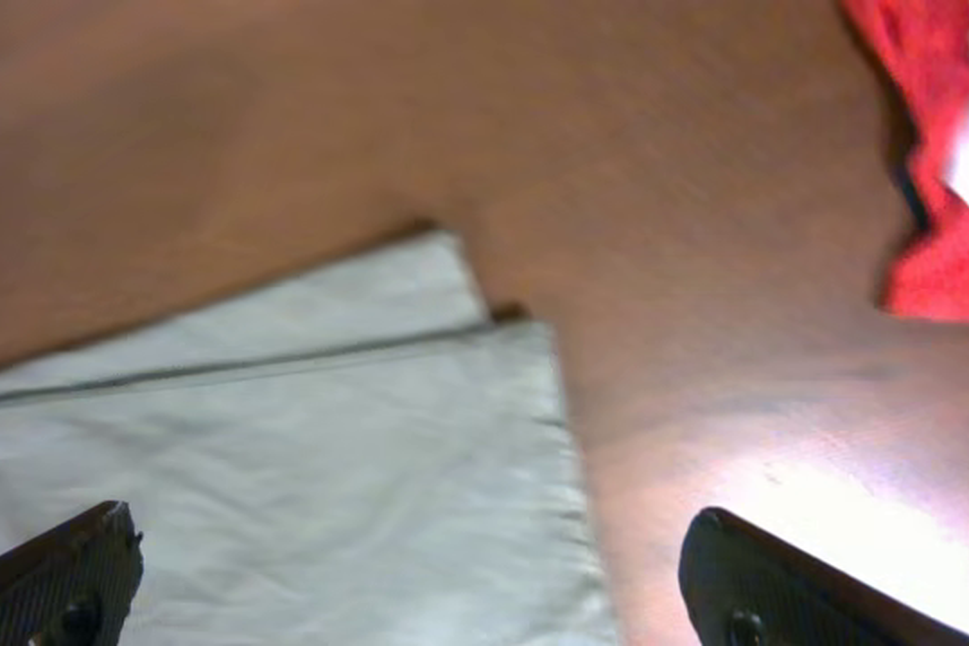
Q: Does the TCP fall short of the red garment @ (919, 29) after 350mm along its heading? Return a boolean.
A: false
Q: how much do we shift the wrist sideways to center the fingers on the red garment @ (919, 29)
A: right: 22.7cm
